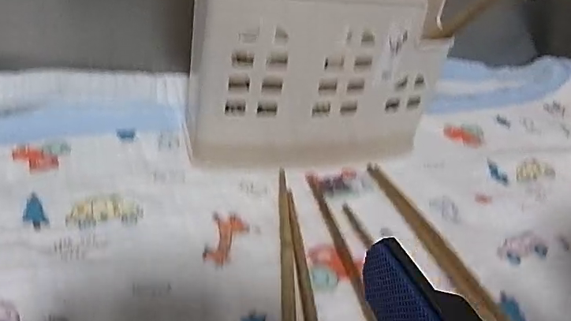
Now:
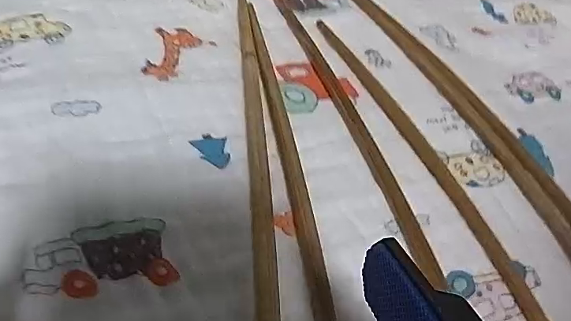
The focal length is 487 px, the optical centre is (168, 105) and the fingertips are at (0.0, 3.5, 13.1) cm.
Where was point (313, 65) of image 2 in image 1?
[337, 248]
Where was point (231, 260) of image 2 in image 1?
out of view
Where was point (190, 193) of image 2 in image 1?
out of view
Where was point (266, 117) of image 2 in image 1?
[297, 296]
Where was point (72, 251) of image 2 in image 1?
out of view
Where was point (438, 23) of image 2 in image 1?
[445, 194]
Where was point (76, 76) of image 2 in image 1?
[149, 260]
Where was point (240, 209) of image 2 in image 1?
out of view
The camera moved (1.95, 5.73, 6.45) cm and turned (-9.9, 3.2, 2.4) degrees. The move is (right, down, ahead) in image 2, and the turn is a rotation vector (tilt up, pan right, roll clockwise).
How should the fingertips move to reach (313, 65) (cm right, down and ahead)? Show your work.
Same point in image 1: (337, 248)
Lens distortion: too large to triangulate
Estimated depth: about 24.4 cm
Right of the camera: about 7.5 cm
Down from the camera: about -2.1 cm
Offset = (right, down, depth) - fingertips = (7.5, -2.1, 24.4) - (0.0, 3.5, 13.1) = (7.5, -5.6, 11.3) cm
Would the fingertips close on that exact spot? no
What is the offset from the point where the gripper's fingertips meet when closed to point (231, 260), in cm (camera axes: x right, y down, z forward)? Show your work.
Same point in image 1: out of view, so can't triangulate
Estimated depth: about 16.6 cm
Right of the camera: about 2.2 cm
Down from the camera: about 5.5 cm
Offset = (right, down, depth) - fingertips = (2.2, 5.5, 16.6) - (0.0, 3.5, 13.1) = (2.2, 2.0, 3.5) cm
Would the fingertips close on that exact spot? no
